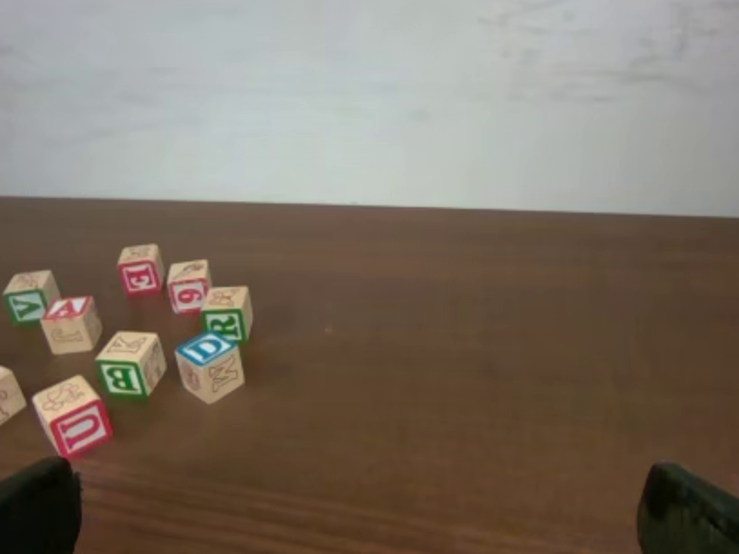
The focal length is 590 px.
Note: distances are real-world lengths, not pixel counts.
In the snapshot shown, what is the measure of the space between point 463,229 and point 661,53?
0.234 metres

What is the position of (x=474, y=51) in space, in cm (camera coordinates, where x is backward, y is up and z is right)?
(-55.4, 21.1, 9.9)

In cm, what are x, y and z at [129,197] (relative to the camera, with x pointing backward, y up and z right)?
(-69.2, 9.5, -28.5)

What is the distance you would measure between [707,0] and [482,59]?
0.629 ft

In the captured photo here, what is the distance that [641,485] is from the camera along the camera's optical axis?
1.006ft

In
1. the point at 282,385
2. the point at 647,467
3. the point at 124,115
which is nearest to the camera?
the point at 647,467

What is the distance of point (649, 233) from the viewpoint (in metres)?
0.563

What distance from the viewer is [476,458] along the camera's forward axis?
0.327m

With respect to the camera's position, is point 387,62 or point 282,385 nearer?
point 282,385

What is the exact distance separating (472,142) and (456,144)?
0.64 inches

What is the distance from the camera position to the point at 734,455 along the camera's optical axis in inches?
12.73

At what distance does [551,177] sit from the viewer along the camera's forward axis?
0.600m

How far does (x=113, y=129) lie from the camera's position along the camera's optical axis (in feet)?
2.145

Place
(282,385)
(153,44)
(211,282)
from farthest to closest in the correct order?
(153,44) → (211,282) → (282,385)

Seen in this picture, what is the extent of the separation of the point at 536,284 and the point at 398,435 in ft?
0.680

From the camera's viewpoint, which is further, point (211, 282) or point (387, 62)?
point (387, 62)

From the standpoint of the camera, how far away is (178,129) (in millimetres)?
641

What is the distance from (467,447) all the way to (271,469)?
110 mm

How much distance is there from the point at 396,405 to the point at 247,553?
0.126 m

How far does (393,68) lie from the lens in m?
0.573

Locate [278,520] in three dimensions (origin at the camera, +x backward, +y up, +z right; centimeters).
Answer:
(-29.4, -12.2, -4.6)

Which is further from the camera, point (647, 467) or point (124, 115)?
point (124, 115)

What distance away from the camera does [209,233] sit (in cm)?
60.0
